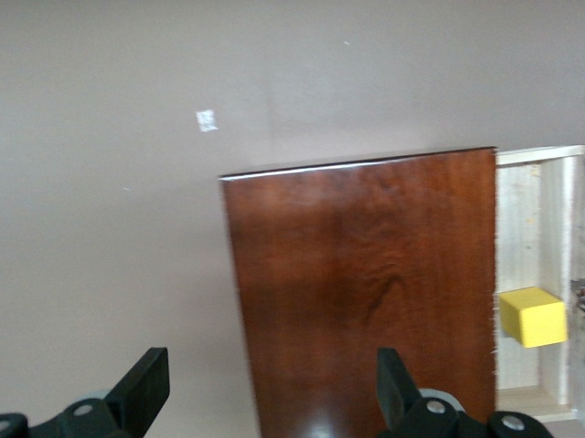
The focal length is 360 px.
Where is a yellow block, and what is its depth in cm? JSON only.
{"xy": [533, 315], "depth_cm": 39.5}
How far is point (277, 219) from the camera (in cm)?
33.4
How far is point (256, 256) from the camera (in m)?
0.34
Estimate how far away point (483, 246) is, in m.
0.34
